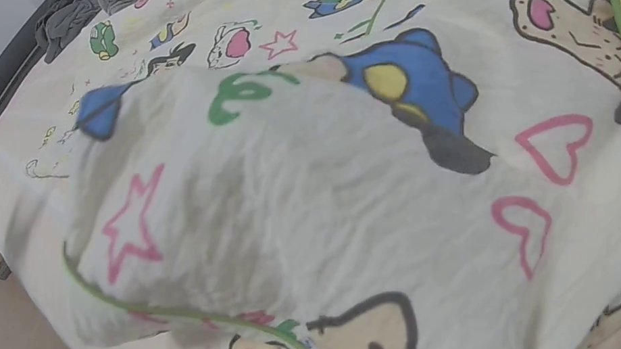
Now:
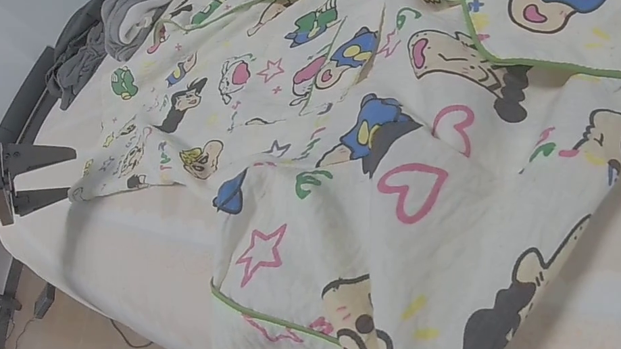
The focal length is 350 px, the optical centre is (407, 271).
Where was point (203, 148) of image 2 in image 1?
hidden
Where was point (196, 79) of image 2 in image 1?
[182, 44]
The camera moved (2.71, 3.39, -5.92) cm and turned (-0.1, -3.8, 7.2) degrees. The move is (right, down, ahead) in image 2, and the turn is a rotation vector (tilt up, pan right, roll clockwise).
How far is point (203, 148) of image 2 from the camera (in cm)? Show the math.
In image 1: hidden, so can't triangulate
Estimated depth ≈ 22.5 cm
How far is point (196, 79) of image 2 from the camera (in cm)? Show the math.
In image 1: (182, 44)
Lens distortion: too large to triangulate
Estimated depth ≈ 26.5 cm
